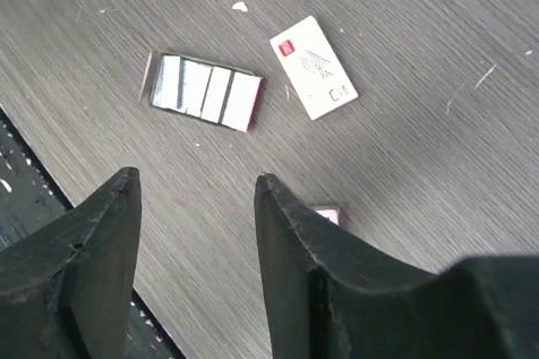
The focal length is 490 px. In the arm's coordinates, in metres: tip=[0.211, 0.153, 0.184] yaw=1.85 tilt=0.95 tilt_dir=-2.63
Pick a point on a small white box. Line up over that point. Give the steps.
Small white box: pixel (319, 80)
Going straight down, the gripper lands at: (285, 160)
Error right in the image ≈ 0.024 m
Error up in the image ≈ 0.047 m
Image right, in the arm's axes = (cos(yaw), sin(yaw)) = (cos(1.85), sin(1.85)) = (-0.276, 0.961)
Image up, in the arm's axes = (-sin(yaw), cos(yaw)) = (-0.961, -0.276)
Move = error right × image right + error up × image up = 0.024 × (-0.276, 0.961) + 0.047 × (-0.961, -0.276) = (-0.052, 0.010) m
Goal = tip + move = (0.211, 0.153) + (-0.052, 0.010) = (0.159, 0.163) m
Length of the move = √((-0.052)² + 0.010²) = 0.053 m
Lined up before the move (within 0.02 m)? 0.053 ≥ 0.02, so no
